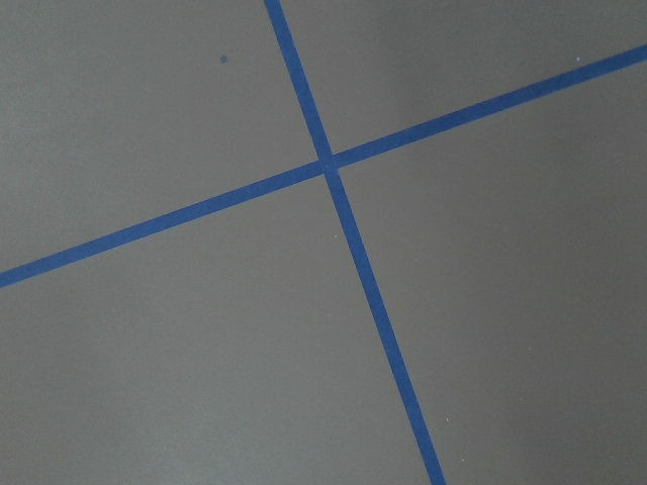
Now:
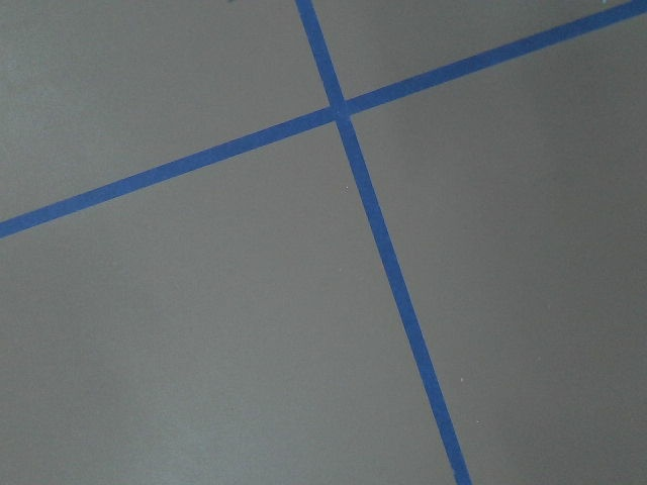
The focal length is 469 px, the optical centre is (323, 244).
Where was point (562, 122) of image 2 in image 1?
[540, 174]
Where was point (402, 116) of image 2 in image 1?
[388, 169]
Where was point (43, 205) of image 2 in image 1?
[45, 255]
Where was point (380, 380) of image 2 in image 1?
[370, 420]
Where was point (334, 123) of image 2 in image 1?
[322, 176]
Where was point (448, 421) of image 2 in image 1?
[435, 459]
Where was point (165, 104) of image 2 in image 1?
[161, 159]
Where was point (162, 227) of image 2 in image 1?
[159, 275]
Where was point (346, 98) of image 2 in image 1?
[334, 152]
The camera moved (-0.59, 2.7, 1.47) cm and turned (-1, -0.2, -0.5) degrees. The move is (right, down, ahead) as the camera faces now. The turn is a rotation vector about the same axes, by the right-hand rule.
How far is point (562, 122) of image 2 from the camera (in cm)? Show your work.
In image 1: (540, 174)
Lens distortion: small
With the camera's turn undone = (540, 174) rotated by (1, 0.2, 0.5) degrees = (543, 167)
Parallax in y = 167 − 122 = 45 px
Pixels from centre = 167 − 244 = -77 px
Depth = (focal length × move down − pixels from centre × move ahead) ÷ parallax = (469 × 2.7 − (-77) × 1.47) ÷ 45 = (1266.3 − (-113.19)) ÷ 45 = 1379.49 ÷ 45 = 30.7 cm
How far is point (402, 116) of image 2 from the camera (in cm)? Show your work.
In image 1: (388, 169)
Lens distortion: small
With the camera's turn undone = (388, 169) rotated by (1, 0.2, 0.5) degrees = (391, 161)
Parallax in y = 161 − 116 = 45 px
Pixels from centre = 161 − 244 = -83 px
Depth = (focal length × move down − pixels from centre × move ahead) ÷ parallax = (469 × 2.7 − (-83) × 1.47) ÷ 45 = (1266.3 − (-122.01)) ÷ 45 = 1388.31 ÷ 45 = 30.9 cm
